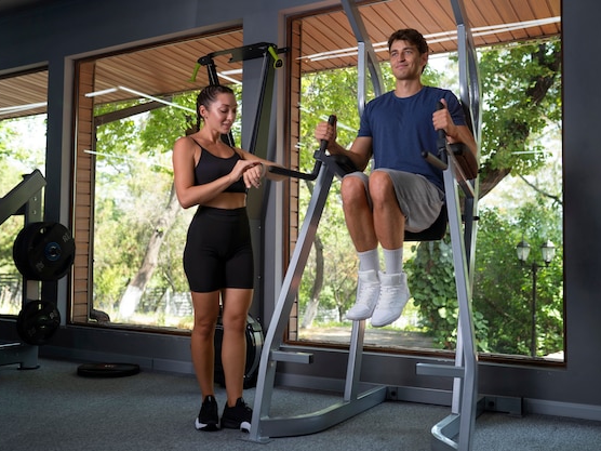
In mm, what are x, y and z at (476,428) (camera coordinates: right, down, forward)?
(877, 1015, 3258)

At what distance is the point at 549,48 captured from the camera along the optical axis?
12.5 feet

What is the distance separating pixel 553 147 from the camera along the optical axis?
12.3 ft

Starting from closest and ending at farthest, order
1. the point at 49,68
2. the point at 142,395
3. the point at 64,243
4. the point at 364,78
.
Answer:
the point at 364,78 < the point at 142,395 < the point at 64,243 < the point at 49,68

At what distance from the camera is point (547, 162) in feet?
12.4

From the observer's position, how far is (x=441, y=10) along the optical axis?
421 cm

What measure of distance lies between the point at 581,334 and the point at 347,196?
64.5 inches

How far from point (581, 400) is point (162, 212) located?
127 inches

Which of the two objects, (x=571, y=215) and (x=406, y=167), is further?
(x=571, y=215)

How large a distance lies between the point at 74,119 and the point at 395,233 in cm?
391

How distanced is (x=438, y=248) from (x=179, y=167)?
1.80 m

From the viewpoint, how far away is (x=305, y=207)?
15.1 feet

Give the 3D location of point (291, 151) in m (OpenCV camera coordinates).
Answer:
(-0.07, -0.52, 4.63)

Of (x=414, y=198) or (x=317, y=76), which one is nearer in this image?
(x=414, y=198)

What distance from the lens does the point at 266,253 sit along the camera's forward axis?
455cm

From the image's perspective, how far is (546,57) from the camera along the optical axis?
382cm

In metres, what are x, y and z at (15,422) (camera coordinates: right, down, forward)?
(-1.45, 1.00, 3.28)

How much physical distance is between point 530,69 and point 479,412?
200 centimetres

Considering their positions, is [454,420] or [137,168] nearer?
[454,420]

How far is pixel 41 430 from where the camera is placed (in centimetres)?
312

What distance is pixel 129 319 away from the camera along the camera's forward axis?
205 inches

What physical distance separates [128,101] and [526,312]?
11.7 feet

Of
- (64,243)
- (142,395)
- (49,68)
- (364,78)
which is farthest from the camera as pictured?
(49,68)
